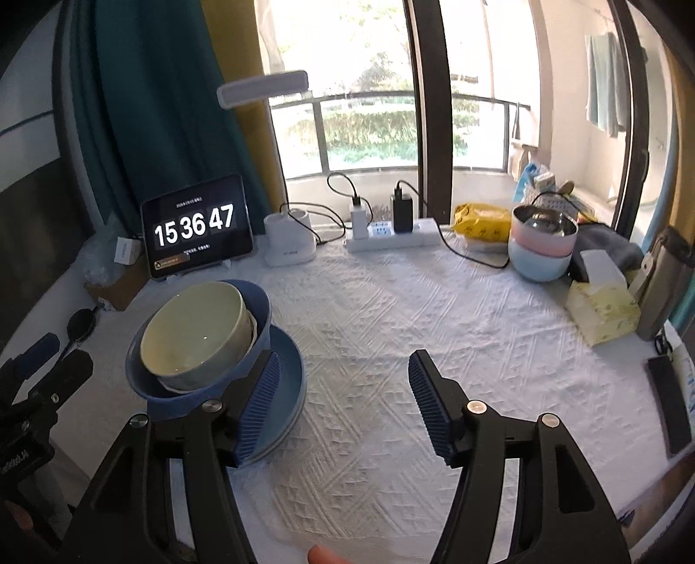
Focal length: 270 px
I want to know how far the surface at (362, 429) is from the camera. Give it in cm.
~23.4 cm
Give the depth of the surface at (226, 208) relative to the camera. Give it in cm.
~49.7 cm
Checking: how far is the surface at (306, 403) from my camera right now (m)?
~0.264 m
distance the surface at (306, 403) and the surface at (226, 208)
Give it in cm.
~41.7 cm
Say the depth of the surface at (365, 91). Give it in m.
~1.556 m
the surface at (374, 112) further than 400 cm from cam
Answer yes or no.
No
